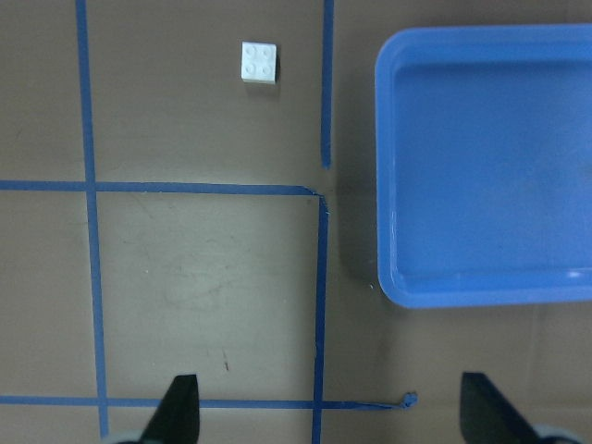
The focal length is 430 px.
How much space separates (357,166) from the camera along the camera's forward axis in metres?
0.442

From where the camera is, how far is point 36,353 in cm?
47.1

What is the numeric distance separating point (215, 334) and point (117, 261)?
132mm

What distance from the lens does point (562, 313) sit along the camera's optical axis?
1.554 feet

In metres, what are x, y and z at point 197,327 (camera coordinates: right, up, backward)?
(-0.113, -0.117, -0.470)

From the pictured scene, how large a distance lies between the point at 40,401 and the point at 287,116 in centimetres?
42.2

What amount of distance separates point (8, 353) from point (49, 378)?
0.169ft

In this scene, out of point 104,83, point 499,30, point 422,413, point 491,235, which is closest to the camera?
point 499,30

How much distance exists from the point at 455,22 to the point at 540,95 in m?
0.114

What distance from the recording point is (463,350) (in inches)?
18.88

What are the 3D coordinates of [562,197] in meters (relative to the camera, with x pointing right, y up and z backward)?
(0.277, 0.025, -0.449)

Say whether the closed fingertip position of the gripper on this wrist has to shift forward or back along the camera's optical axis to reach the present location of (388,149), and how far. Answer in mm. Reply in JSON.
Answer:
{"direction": "forward", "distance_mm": 254}

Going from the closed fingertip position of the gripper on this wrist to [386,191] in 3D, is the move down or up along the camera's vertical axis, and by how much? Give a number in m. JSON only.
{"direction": "up", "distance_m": 0.087}

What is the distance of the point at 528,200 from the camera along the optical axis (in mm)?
449

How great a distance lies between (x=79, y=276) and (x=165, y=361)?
5.17 inches

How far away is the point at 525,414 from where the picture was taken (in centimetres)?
49.6

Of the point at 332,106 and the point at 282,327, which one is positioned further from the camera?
the point at 282,327

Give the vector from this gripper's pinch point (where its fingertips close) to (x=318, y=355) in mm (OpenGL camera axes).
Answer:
(9, -92, -318)

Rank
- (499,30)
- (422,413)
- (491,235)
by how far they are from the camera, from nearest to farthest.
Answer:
(499,30), (491,235), (422,413)

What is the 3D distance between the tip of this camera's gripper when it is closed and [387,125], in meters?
0.306

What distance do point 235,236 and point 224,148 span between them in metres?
0.092

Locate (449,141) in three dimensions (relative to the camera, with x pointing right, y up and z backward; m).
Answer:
(0.152, 0.082, -0.437)

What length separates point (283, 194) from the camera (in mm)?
446

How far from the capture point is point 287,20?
417 mm

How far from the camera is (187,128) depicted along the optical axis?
0.433 meters
